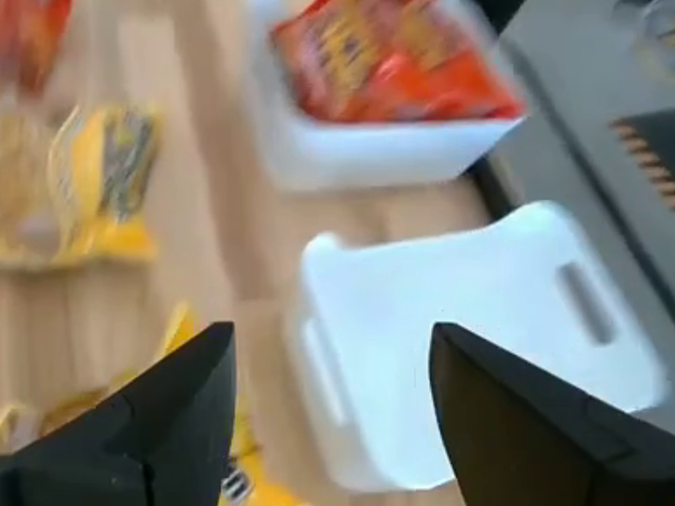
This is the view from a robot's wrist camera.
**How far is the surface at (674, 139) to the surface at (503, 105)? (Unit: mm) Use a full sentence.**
The distance of the surface at (674, 139) from the surface at (503, 105) is about 2204 millimeters.

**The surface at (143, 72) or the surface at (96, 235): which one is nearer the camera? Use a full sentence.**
Between the surface at (96, 235) and the surface at (143, 72), the nearer to the camera turns out to be the surface at (96, 235).

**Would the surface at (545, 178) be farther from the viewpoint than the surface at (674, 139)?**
no

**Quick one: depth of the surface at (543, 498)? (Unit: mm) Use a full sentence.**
From where the picture was taken, the surface at (543, 498) is about 70 millimeters away.

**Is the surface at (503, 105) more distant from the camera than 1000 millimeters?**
no

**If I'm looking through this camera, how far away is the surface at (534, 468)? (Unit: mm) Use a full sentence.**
The estimated depth of the surface at (534, 468) from the camera is 72 millimeters.

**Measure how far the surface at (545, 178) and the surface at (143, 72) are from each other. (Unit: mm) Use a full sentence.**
The distance separating the surface at (545, 178) and the surface at (143, 72) is roughly 1691 millimeters.

